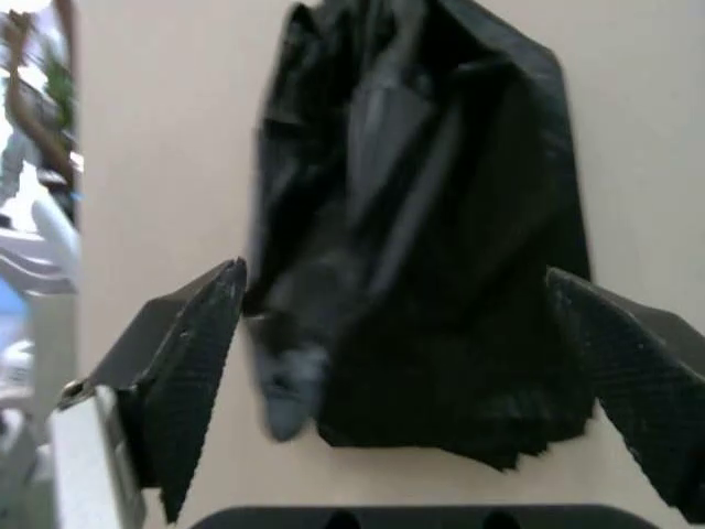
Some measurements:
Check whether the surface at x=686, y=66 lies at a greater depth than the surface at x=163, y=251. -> No.
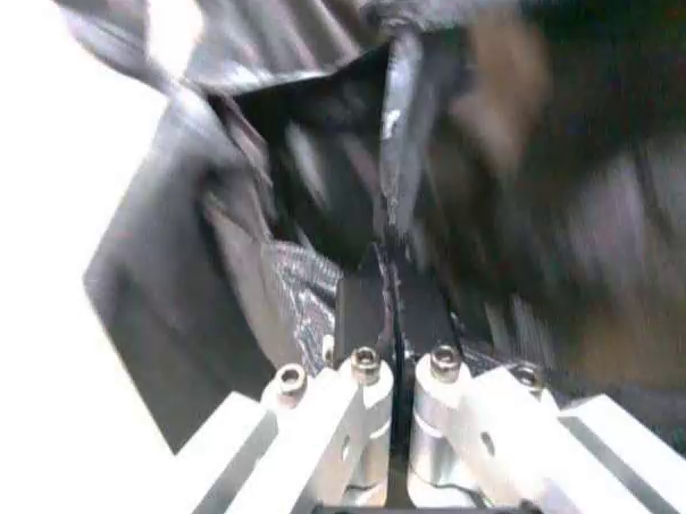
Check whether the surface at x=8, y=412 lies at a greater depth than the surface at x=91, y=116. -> No.
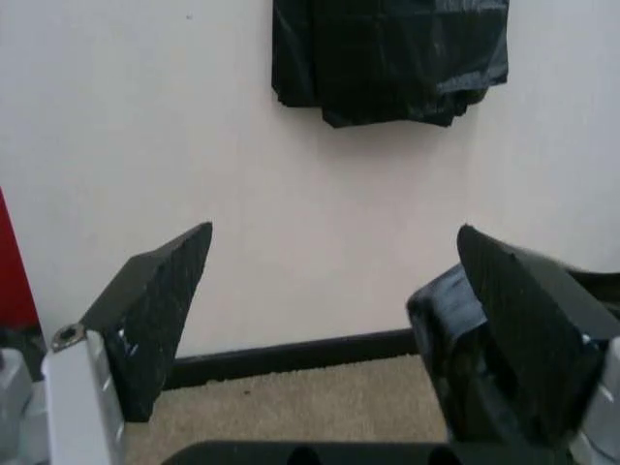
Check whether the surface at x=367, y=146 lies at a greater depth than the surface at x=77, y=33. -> Yes.
